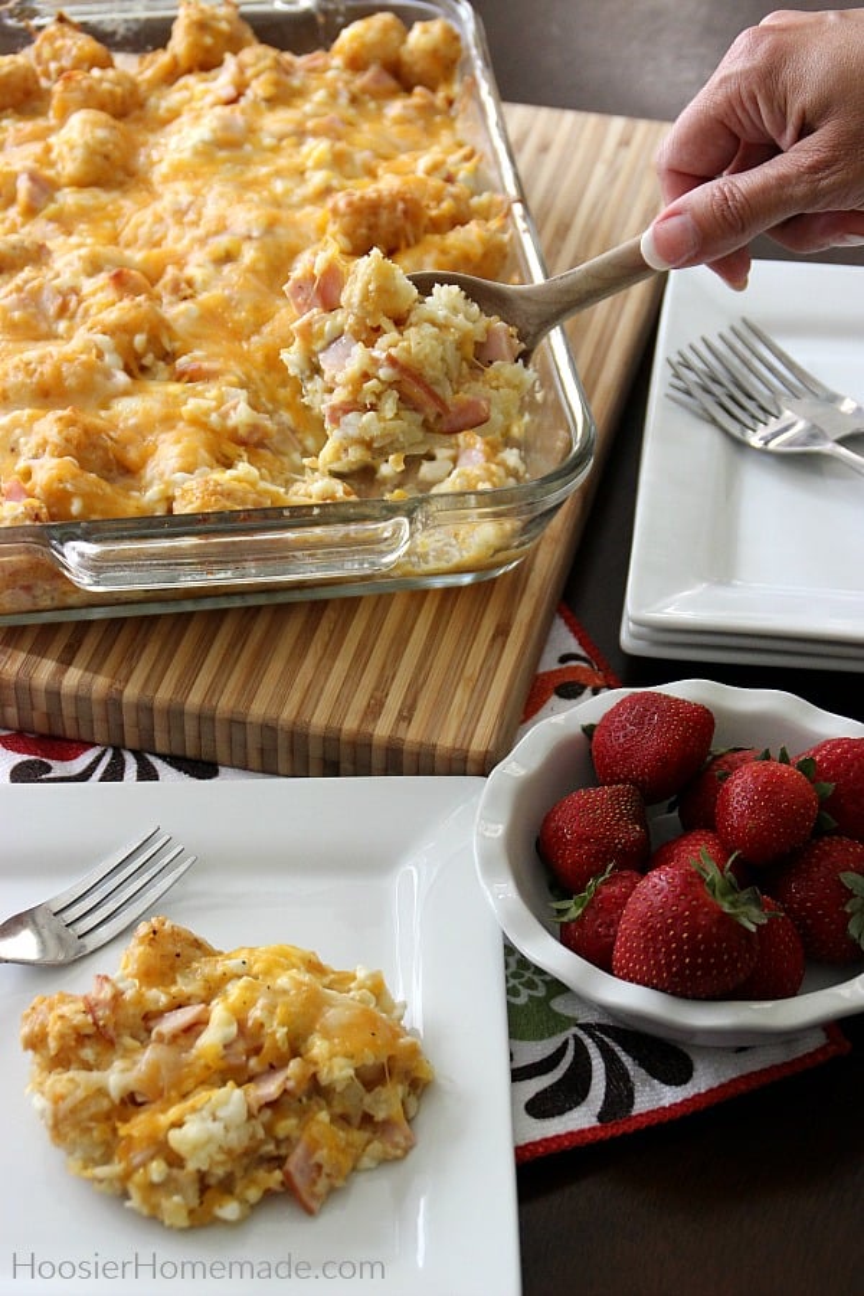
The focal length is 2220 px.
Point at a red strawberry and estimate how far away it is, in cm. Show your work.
Position in the image: (689, 932)
Edges: (615, 946), (765, 916)
Apparent size = √((765 − 615)² + (946 − 916)²) = 153 px
Physical size ≈ 4.2 cm
Distance from the camera = focal length × physical size ÷ apparent size = 2220 × 4.2 ÷ 153 = 60.9 cm
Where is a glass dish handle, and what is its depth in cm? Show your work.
Position in the image: (234, 558)
Edges: (61, 566), (406, 546)
Apparent size = √((406 − 61)² + (566 − 546)²) = 346 px
Physical size ≈ 11.3 cm
Distance from the camera = focal length × physical size ÷ apparent size = 2220 × 11.3 ÷ 346 = 72.5 cm
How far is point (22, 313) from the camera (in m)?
0.808
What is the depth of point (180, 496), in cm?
73.9
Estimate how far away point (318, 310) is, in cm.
78.5
